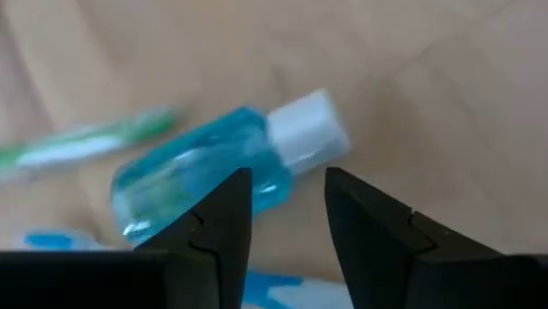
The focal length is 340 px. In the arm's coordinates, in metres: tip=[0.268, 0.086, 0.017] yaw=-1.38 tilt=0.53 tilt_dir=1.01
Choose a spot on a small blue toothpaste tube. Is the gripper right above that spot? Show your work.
Small blue toothpaste tube: at (205, 172)
Going straight down, the gripper lands at: (293, 176)
Offset right in the image ≈ -0.028 m
Offset up in the image ≈ 0.000 m
Image right, in the arm's axes = (cos(yaw), sin(yaw)) = (cos(-1.38), sin(-1.38)) = (0.190, -0.982)
Image up, in the arm's axes = (-sin(yaw), cos(yaw)) = (0.982, 0.190)
Move = offset right · image right + offset up · image up = -0.028 · (0.190, -0.982) + 0.000 · (0.982, 0.190) = (-0.005, 0.027) m
New position = tip + move = (0.268, 0.086) + (-0.005, 0.027) = (0.263, 0.113) m
Distance to move = √((-0.005)² + 0.027²) = 0.027 m
Lined up (within 0.02 m)? 0.027 ≥ 0.02, so no
